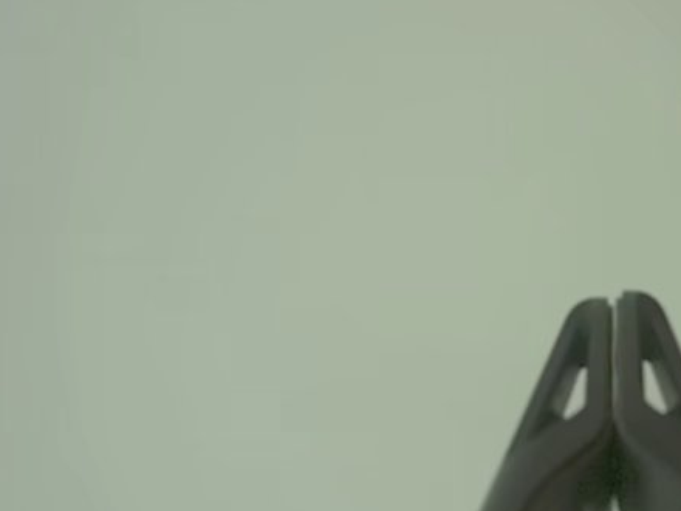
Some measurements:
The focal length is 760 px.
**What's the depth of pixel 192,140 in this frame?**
Depth: 576mm.

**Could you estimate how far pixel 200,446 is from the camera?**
Its depth is about 723mm.

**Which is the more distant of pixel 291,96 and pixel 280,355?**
Looks like pixel 280,355.

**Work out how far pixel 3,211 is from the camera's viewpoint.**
Roughly 615mm.

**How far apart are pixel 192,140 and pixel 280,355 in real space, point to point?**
Approximately 190mm.

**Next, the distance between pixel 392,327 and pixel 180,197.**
Approximately 188mm.

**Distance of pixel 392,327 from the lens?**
About 654mm.

